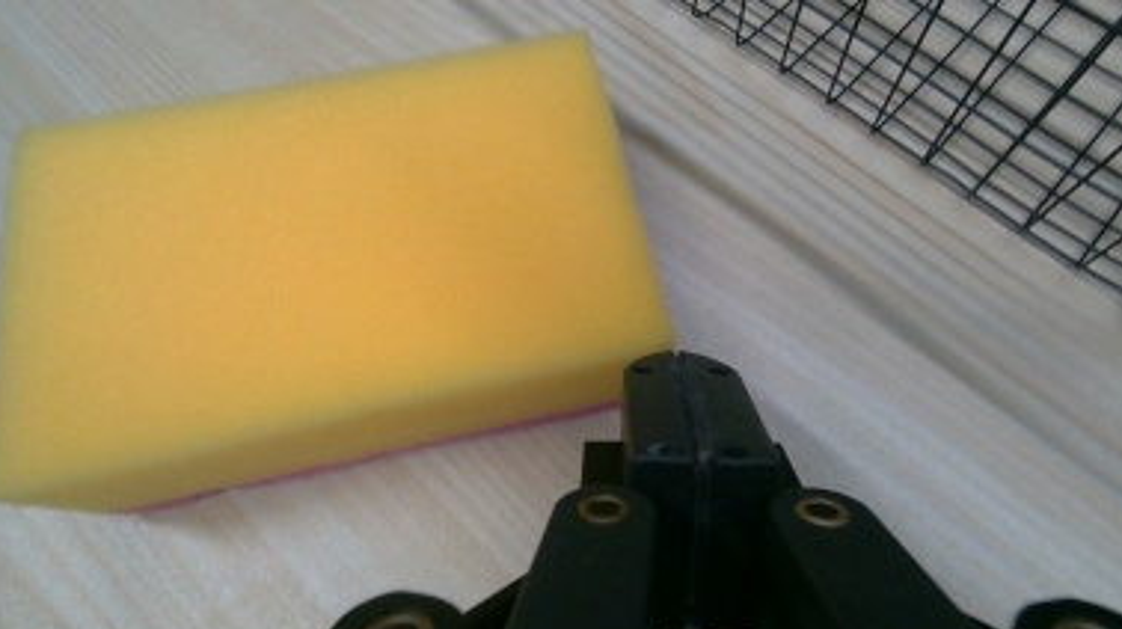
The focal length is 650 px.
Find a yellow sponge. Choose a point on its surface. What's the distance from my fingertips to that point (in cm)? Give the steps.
Where the fingertips would meet: pixel (661, 393), depth ≈ 11.2 cm
Yellow sponge: pixel (330, 274), depth ≈ 10.8 cm
Ahead = object depth − fingertip depth = 10.8 − 11.2 = -0.4 cm
Right of the fingertips ≈ -5.6 cm
Down from the fingertips ≈ -2.0 cm
Distance = √(ahead² + right² + down²) = √((-0.4)² + (-5.6)² + (-2.0)²) = 6.0 cm
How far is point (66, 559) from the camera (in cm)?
12.2
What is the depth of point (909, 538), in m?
0.120
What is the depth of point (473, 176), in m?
0.114
